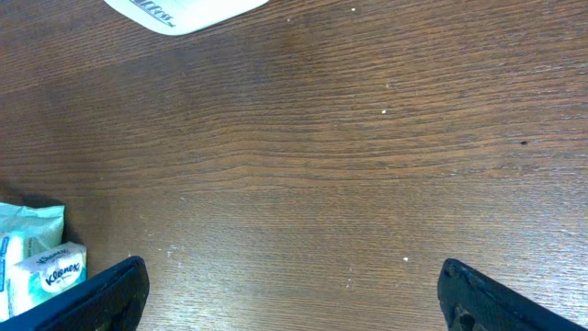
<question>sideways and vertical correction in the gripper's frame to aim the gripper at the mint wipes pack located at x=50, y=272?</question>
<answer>You'd move 199 mm left and 110 mm down.</answer>
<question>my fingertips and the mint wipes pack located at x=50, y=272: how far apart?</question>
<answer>253 mm away.</answer>
